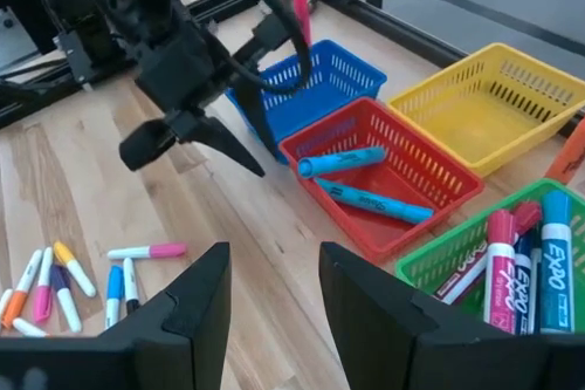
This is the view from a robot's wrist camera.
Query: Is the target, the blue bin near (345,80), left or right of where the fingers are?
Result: right
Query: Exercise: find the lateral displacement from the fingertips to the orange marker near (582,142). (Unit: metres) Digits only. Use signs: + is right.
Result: 0.253
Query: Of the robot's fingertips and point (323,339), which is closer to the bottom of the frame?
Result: point (323,339)
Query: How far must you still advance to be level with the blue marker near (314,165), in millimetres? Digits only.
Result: 253
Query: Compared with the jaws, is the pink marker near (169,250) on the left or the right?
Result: left
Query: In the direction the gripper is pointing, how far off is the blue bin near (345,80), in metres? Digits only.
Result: 0.389
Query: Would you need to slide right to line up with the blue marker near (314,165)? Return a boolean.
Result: true
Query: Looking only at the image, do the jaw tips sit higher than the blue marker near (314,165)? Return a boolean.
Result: false
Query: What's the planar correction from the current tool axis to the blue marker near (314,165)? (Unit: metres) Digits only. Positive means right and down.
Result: (0.061, 0.051)
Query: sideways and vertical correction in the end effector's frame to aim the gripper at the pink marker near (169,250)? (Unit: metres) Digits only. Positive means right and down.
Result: (-0.083, 0.140)
